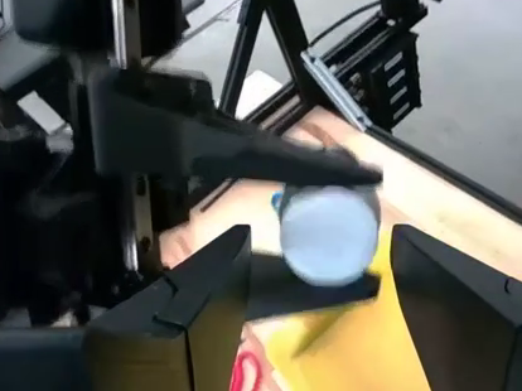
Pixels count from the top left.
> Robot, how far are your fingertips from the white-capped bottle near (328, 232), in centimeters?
The separation between the fingertips and the white-capped bottle near (328, 232) measures 0.3 centimeters.
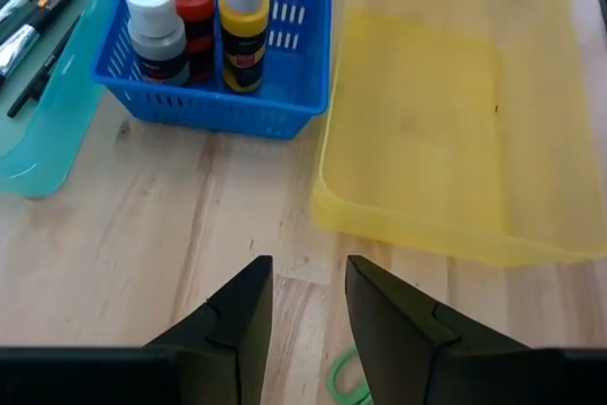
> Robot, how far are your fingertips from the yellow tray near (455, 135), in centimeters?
The separation between the fingertips and the yellow tray near (455, 135) measures 26.8 centimeters.
